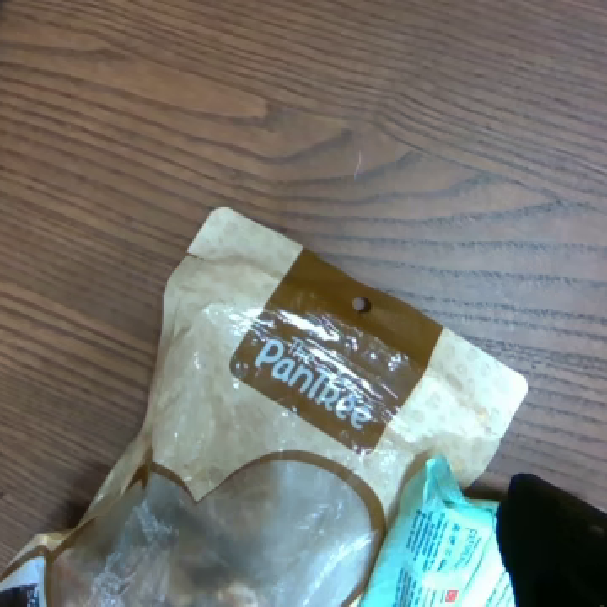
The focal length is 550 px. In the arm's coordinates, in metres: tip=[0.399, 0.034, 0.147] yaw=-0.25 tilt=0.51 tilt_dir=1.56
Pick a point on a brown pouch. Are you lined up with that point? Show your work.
Brown pouch: at (317, 388)
Going straight down, the gripper lands at: (273, 401)
Offset right in the picture ~ 0.017 m
Offset up in the picture ~ 0.005 m
Picture right, in the arm's axes = (cos(yaw), sin(yaw)) = (cos(-0.25), sin(-0.25)) = (0.969, -0.247)
Picture up, in the arm's axes = (-sin(yaw), cos(yaw)) = (0.247, 0.969)
Move = offset right * picture right + offset up * picture up = 0.017 * (0.969, -0.247) + 0.005 * (0.247, 0.969) = (0.018, 0.001) m
Goal = tip + move = (0.399, 0.034) + (0.018, 0.001) = (0.417, 0.035) m
Length of the move = sqrt(0.018**2 + 0.001**2) = 0.018 m
Lined up (within 0.02 m)? 0.018 < 0.02, so yes
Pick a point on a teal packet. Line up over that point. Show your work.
Teal packet: at (440, 567)
Going straight down, the gripper lands at: (273, 401)
Offset right in the picture ~ 0.064 m
Offset up in the picture ~ -0.059 m
Picture right, in the arm's axes = (cos(yaw), sin(yaw)) = (cos(-0.25), sin(-0.25)) = (0.969, -0.247)
Picture up, in the arm's axes = (-sin(yaw), cos(yaw)) = (0.247, 0.969)
Move = offset right * picture right + offset up * picture up = 0.064 * (0.969, -0.247) + (-0.059) * (0.247, 0.969) = (0.047, -0.073) m
Goal = tip + move = (0.399, 0.034) + (0.047, -0.073) = (0.446, -0.039) m
Length of the move = sqrt(0.047**2 + (-0.073)**2) = 0.087 m
Lined up before the move (within 0.02 m)? 0.087 >= 0.02, so no
